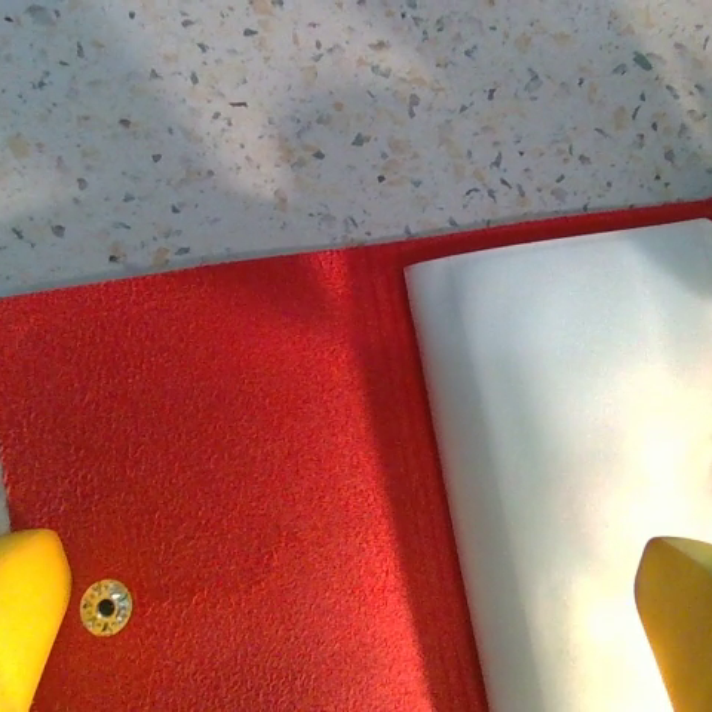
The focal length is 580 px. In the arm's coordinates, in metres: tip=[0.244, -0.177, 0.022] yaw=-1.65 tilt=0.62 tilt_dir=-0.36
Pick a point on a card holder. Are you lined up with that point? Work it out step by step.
Card holder: at (239, 447)
Where the gripper would land if lowered vertically: (337, 552)
Offset right in the image ≈ -0.019 m
Offset up in the image ≈ 0.019 m
Image right, in the arm's axes = (cos(yaw), sin(yaw)) = (cos(-1.65), sin(-1.65)) = (-0.079, -0.997)
Image up, in the arm's axes = (-sin(yaw), cos(yaw)) = (0.997, -0.079)
Move = offset right × image right + offset up × image up = -0.019 × (-0.079, -0.997) + 0.019 × (0.997, -0.079) = (0.020, 0.017) m
New position = tip + move = (0.244, -0.177) + (0.020, 0.017) = (0.264, -0.160) m
Length of the move = √(0.020² + 0.017²) = 0.026 m
Lined up (within 0.02 m)? 0.026 ≥ 0.02, so no
